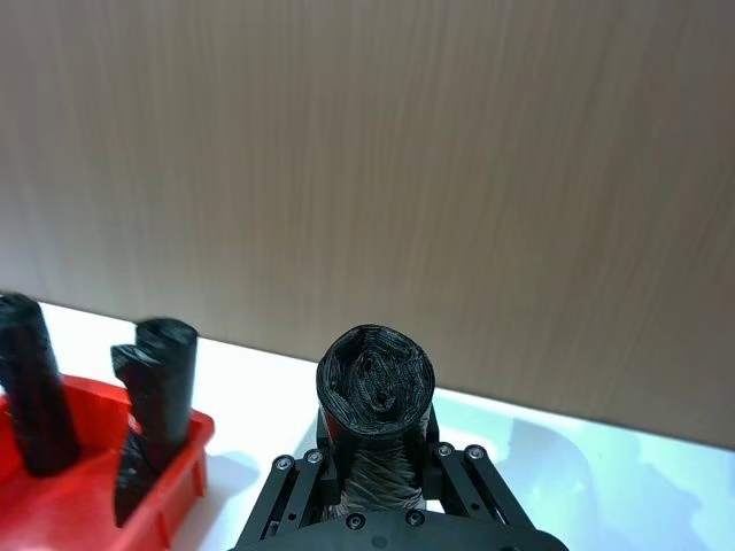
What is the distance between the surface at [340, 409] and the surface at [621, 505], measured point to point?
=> about 42.2 cm
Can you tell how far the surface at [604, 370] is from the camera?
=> about 47.7 cm
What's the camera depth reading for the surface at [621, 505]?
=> about 41.9 cm
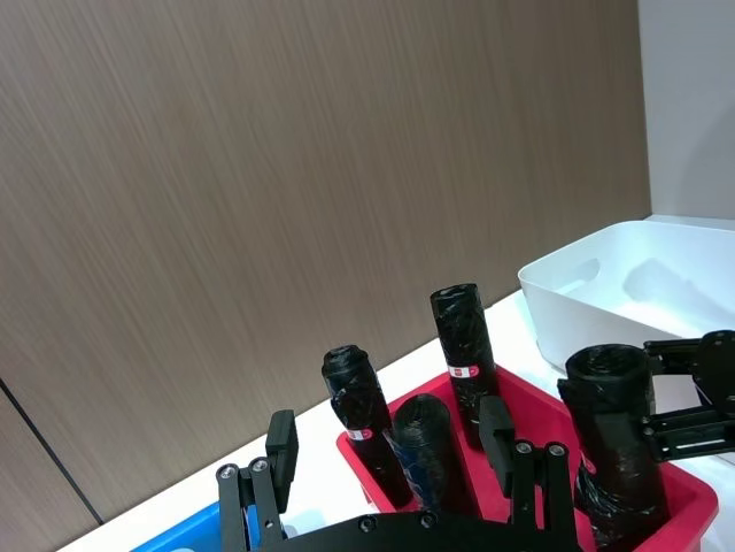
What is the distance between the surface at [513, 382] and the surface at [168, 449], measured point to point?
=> about 39.7 cm
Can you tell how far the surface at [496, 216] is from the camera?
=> about 68.8 cm
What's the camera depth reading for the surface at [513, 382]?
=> about 42.3 cm
